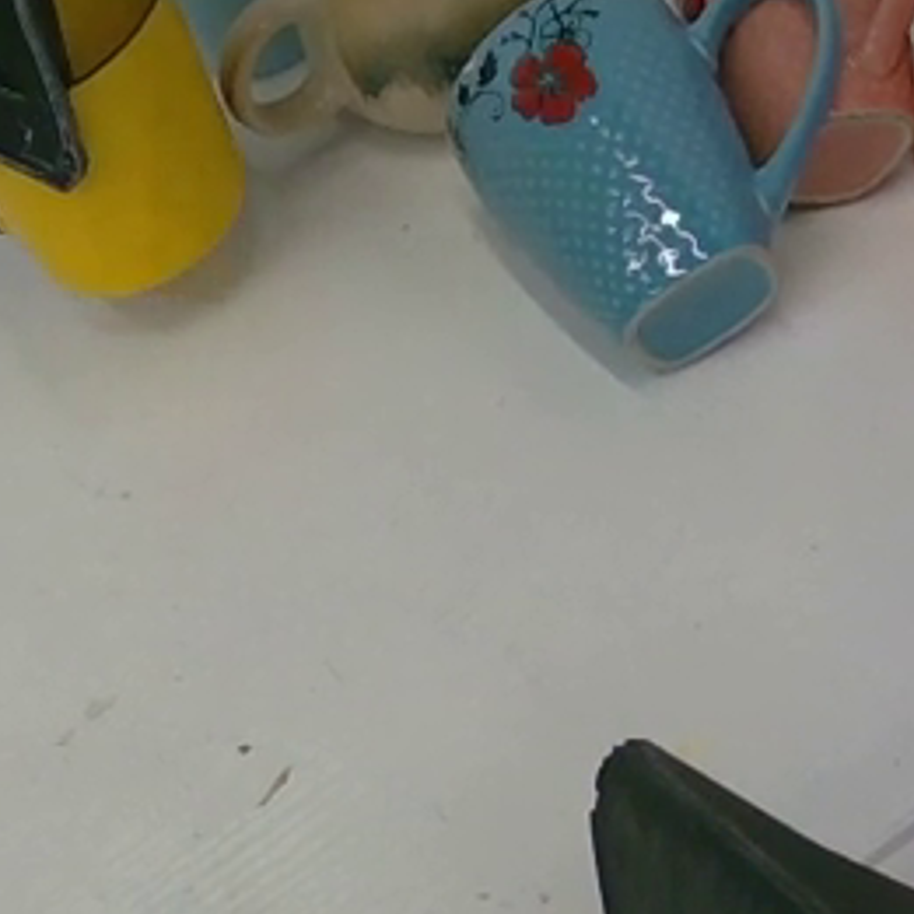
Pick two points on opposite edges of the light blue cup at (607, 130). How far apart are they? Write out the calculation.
Real size ≈ 10.8 cm
Endpoints: (458, 87), (794, 185)
Apparent size = √((794 - 458)² + (185 - 87)²) = 350 px
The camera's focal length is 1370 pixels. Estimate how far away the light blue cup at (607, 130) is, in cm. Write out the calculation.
Depth = focal length × real size / apparent size = 1370 × 10.8 / 350 = 42.3 cm
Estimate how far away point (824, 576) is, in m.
0.395
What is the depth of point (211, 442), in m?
0.478
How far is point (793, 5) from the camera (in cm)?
42.0
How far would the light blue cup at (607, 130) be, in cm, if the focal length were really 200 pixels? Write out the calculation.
Depth = focal length × real size / apparent size = 200 × 10.8 / 350 = 6.2 cm
